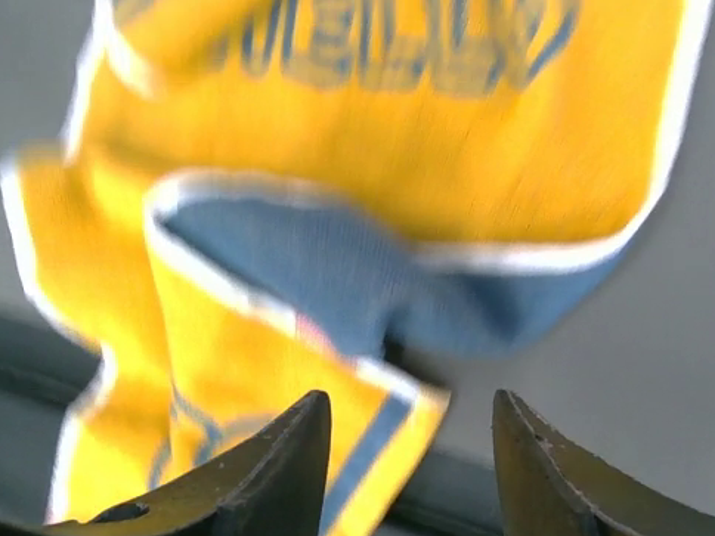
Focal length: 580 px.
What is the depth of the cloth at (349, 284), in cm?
23.3
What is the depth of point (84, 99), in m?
0.257
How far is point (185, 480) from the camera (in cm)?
8.8
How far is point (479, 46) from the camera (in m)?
0.214
